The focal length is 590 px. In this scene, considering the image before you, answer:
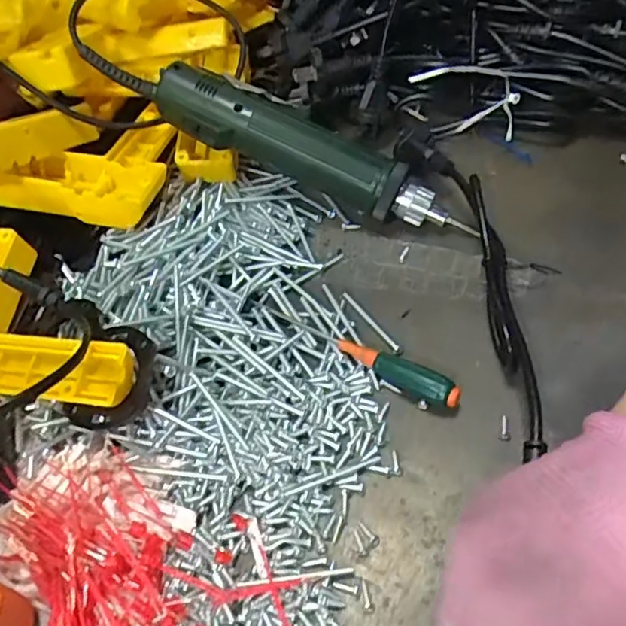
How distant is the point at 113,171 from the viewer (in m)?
0.430

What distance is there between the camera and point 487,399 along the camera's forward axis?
335 mm

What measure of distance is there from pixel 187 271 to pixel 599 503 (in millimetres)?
282

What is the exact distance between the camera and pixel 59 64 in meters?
0.411

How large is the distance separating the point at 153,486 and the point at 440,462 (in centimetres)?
15.5

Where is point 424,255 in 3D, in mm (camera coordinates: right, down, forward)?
(77, -39, 402)

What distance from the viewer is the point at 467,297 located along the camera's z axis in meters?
0.376

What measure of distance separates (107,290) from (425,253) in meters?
0.211

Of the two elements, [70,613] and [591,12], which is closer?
[70,613]

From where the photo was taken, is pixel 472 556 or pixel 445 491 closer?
pixel 472 556

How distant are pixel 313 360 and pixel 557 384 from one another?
142 millimetres

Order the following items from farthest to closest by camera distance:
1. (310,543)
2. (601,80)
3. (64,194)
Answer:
(601,80) > (64,194) > (310,543)

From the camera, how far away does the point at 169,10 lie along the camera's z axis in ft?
1.646

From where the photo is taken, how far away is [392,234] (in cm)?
41.8

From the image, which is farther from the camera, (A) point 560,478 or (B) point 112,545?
(B) point 112,545

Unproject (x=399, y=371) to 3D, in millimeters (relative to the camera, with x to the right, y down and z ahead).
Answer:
(49, 33, 333)

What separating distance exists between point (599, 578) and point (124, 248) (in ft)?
1.110

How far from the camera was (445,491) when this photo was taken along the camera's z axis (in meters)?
0.307

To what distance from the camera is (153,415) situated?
326 millimetres

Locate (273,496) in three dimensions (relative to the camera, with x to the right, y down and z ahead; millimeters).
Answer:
(-21, 97, 311)

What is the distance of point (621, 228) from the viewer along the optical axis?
0.403 m

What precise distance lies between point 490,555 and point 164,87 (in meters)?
0.364

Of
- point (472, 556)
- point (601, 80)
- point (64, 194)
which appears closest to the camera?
point (472, 556)
